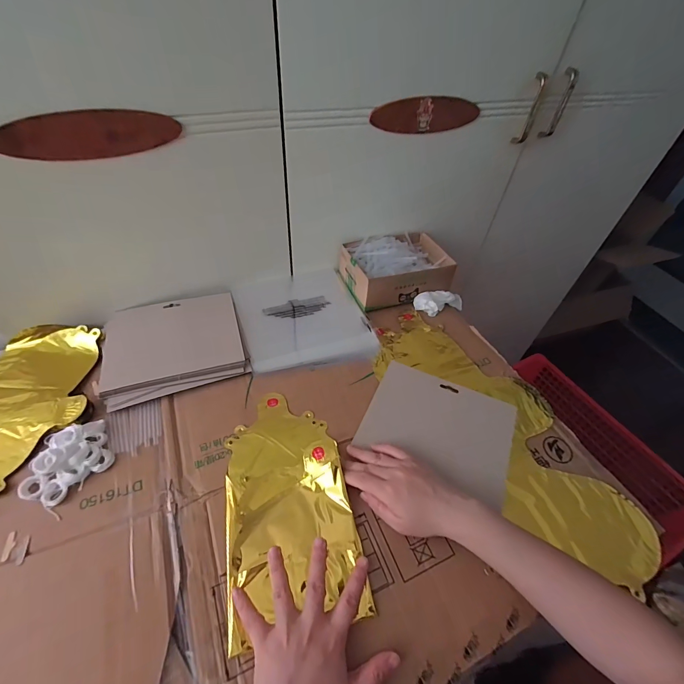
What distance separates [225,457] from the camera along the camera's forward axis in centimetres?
42.8

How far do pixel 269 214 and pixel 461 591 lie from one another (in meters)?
0.67

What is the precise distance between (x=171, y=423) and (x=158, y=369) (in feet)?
0.32

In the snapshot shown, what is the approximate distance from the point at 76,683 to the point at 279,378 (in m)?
0.35

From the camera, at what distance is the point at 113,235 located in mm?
572

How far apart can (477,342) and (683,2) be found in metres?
0.91

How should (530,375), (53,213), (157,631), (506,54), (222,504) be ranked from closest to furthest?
1. (157,631)
2. (222,504)
3. (53,213)
4. (506,54)
5. (530,375)

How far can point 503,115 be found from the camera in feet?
2.05

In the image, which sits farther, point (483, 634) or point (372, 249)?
point (372, 249)

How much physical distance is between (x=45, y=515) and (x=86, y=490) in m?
0.04

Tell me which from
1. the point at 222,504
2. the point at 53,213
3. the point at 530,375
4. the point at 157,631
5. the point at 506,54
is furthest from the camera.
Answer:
the point at 530,375

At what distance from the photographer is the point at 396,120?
1.738 ft

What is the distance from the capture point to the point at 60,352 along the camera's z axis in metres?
0.52

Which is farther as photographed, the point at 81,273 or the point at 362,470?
the point at 81,273

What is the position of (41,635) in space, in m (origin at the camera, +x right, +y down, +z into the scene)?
(-0.272, 0.266, 0.312)

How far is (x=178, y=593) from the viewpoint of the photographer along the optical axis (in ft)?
1.12

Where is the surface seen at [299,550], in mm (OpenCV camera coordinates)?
(-46, 226, 372)

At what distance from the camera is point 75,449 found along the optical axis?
1.341 ft

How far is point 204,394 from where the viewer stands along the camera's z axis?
492mm

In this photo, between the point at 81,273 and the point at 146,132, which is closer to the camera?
the point at 146,132

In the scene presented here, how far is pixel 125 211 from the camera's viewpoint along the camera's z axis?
0.58 m

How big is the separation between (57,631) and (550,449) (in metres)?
0.58

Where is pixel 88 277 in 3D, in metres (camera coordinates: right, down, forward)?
(-0.406, -0.104, 0.551)
